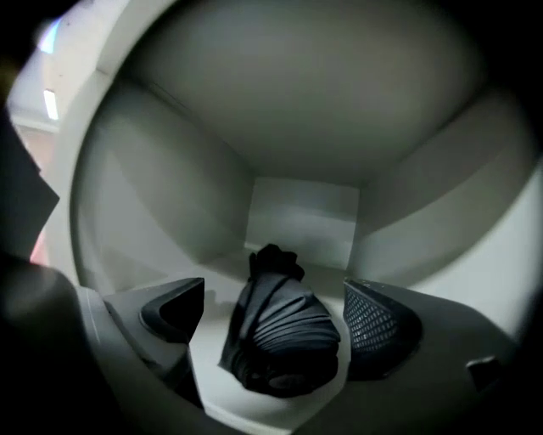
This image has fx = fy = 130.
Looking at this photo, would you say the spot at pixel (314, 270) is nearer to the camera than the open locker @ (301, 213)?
yep
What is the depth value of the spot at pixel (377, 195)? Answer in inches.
Approximately 8.5 in.
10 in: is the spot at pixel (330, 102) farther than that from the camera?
nope
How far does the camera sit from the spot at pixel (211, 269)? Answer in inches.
It's 9.4 in away.
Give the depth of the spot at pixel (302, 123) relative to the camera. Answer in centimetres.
15.4 cm, roughly.
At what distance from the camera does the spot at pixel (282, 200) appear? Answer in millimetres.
About 378 mm.
